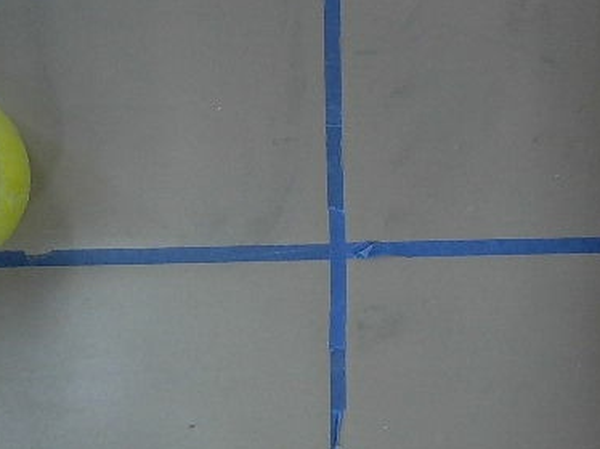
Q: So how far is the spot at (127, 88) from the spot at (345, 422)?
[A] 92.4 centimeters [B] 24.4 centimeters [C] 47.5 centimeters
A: [B]
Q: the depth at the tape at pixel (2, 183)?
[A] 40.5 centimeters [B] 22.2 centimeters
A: [A]
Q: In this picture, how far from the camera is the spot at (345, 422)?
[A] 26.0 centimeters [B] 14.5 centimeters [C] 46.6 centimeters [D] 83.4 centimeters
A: [C]
